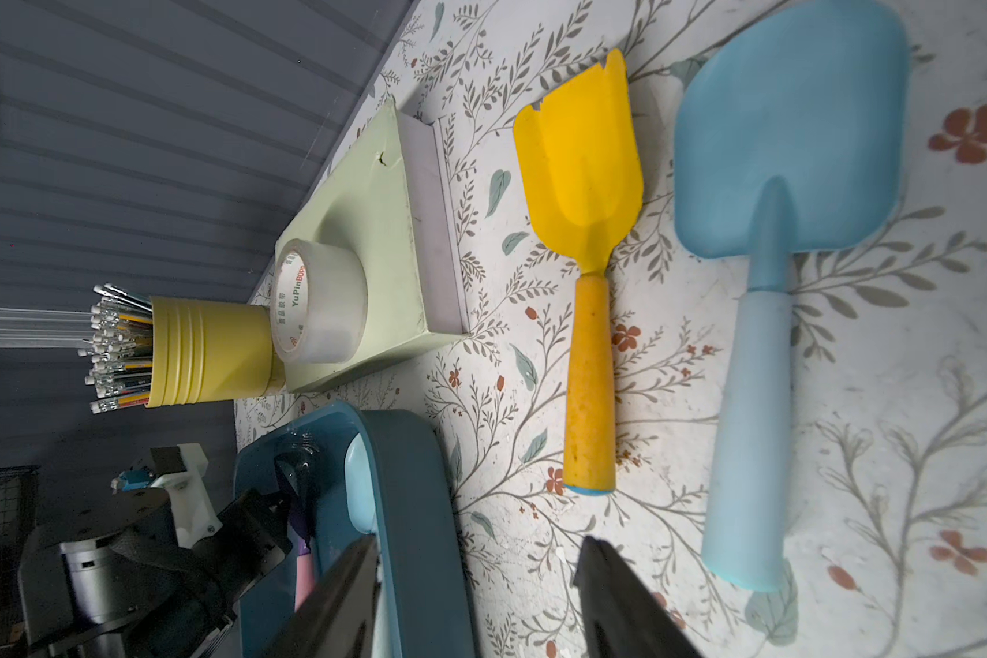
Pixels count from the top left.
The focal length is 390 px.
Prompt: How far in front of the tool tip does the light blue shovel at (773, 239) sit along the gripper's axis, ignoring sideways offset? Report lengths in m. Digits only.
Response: 0.091

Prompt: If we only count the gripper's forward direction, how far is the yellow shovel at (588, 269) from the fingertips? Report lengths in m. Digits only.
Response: 0.141

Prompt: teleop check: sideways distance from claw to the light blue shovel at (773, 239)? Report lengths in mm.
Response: right by 113

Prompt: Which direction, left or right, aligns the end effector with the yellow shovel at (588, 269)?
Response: right

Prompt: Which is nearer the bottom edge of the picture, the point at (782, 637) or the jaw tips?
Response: the point at (782, 637)

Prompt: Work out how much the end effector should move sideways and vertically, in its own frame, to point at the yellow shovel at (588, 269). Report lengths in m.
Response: right by 0.055, up by 0.026

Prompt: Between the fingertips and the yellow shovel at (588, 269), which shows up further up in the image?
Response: the yellow shovel at (588, 269)

